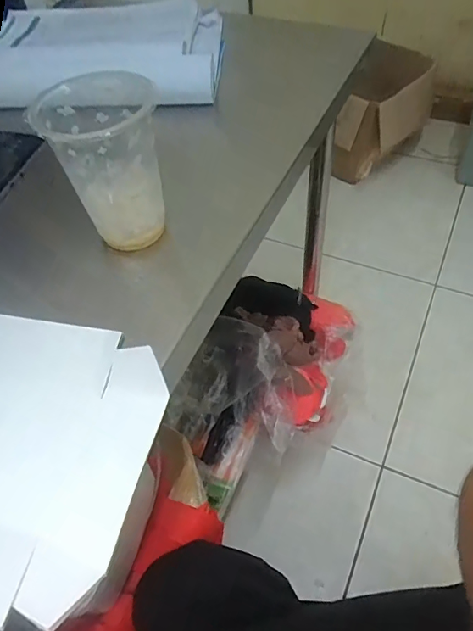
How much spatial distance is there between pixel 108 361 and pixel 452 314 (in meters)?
1.365

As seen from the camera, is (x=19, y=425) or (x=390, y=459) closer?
(x=19, y=425)

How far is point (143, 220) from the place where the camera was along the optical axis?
0.414m

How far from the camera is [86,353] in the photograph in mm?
329

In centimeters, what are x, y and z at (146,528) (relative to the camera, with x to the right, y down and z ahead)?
(-9.6, 22.8, 51.5)

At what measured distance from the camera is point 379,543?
104.5cm

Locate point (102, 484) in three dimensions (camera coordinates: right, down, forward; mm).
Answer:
(-81, 103, 294)

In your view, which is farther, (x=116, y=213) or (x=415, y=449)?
(x=415, y=449)

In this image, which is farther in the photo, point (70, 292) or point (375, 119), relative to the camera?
point (375, 119)

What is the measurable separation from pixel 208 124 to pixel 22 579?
0.551 metres

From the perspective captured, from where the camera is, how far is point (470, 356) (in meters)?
1.412

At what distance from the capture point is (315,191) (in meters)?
0.913

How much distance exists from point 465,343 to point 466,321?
0.074 metres

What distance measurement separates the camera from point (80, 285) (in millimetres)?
1011

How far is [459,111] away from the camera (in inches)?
86.19

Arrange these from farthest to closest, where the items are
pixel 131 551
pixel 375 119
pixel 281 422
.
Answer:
pixel 375 119 → pixel 281 422 → pixel 131 551

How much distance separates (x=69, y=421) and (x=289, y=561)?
32.57 inches

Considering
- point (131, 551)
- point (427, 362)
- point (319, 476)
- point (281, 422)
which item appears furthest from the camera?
point (427, 362)

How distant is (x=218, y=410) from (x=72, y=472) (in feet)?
1.541

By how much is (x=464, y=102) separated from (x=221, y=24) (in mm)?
1747

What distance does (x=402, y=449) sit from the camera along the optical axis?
3.797ft

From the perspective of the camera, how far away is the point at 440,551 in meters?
1.015

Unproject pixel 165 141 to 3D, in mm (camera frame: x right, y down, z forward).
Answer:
(-100, -247, 683)
